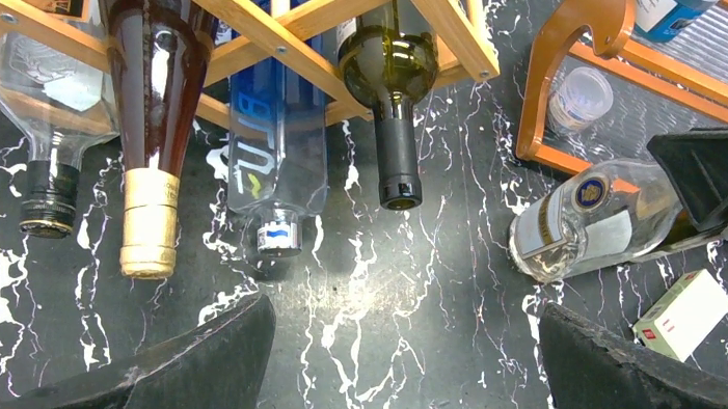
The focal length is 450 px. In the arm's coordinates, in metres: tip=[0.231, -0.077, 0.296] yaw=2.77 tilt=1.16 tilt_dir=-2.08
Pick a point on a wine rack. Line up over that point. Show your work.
Wine rack: pixel (273, 33)
Where the gripper would land: (313, 349)
Offset right in the image ≈ -0.053 m
Offset up in the image ≈ 0.190 m
Image right, in the arm's axes = (cos(yaw), sin(yaw)) = (cos(2.77), sin(2.77)) = (-0.932, 0.363)
Image up, in the arm's axes = (-sin(yaw), cos(yaw)) = (-0.363, -0.932)
Move = offset right × image right + offset up × image up = -0.053 × (-0.932, 0.363) + 0.190 × (-0.363, -0.932) = (-0.020, -0.196) m
Target = tip + move = (0.231, -0.077) + (-0.020, -0.196) = (0.211, -0.273) m
Distance to move = √((-0.020)² + (-0.196)²) = 0.197 m
Already lined up (within 0.02 m)? 0.197 ≥ 0.02, so no
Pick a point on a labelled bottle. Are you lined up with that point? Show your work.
Labelled bottle: pixel (600, 222)
Where the gripper would land: (313, 349)
Offset right in the image ≈ 0.218 m
Offset up in the image ≈ 0.102 m
Image right, in the arm's axes = (cos(yaw), sin(yaw)) = (cos(2.77), sin(2.77)) = (-0.932, 0.363)
Image up, in the arm's axes = (-sin(yaw), cos(yaw)) = (-0.363, -0.932)
Move = offset right × image right + offset up × image up = 0.218 × (-0.932, 0.363) + 0.102 × (-0.363, -0.932) = (-0.240, -0.016) m
Target = tip + move = (0.231, -0.077) + (-0.240, -0.016) = (-0.009, -0.093) m
Distance to move = √((-0.240)² + (-0.016)²) = 0.241 m
Lined up (within 0.02 m)? 0.241 ≥ 0.02, so no
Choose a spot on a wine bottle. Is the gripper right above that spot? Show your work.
Wine bottle: pixel (389, 66)
Where the gripper would land: (313, 349)
Offset right in the image ≈ 0.024 m
Offset up in the image ≈ 0.183 m
Image right, in the arm's axes = (cos(yaw), sin(yaw)) = (cos(2.77), sin(2.77)) = (-0.932, 0.363)
Image up, in the arm's axes = (-sin(yaw), cos(yaw)) = (-0.363, -0.932)
Move = offset right × image right + offset up × image up = 0.024 × (-0.932, 0.363) + 0.183 × (-0.363, -0.932) = (-0.089, -0.162) m
Target = tip + move = (0.231, -0.077) + (-0.089, -0.162) = (0.142, -0.239) m
Distance to move = √((-0.089)² + (-0.162)²) = 0.185 m
Lined up (within 0.02 m)? 0.185 ≥ 0.02, so no
